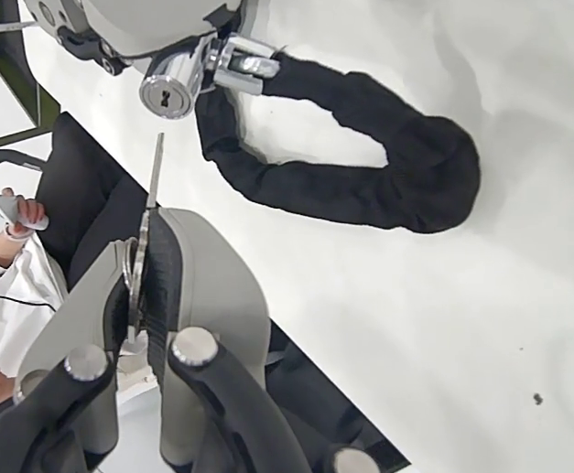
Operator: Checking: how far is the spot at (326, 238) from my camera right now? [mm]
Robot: 310 millimetres.
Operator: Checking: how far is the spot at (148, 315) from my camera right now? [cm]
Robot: 11.3 centimetres.
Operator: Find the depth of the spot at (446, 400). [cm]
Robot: 29.8 centimetres.
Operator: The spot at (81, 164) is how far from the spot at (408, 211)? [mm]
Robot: 643 millimetres.
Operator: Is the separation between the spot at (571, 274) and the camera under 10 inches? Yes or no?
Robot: Yes.
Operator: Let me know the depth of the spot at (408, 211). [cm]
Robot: 23.1 centimetres.
